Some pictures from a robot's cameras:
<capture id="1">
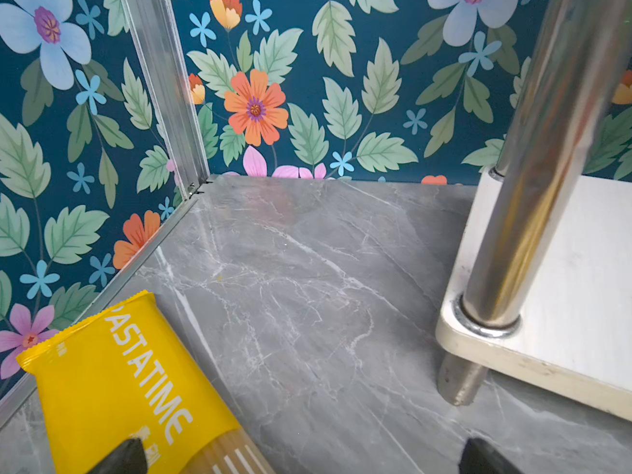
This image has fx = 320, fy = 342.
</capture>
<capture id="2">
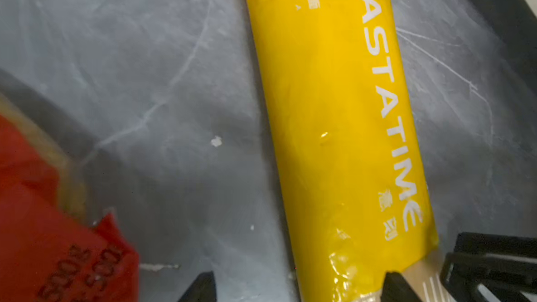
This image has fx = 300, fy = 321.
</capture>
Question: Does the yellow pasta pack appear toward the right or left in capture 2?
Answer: right

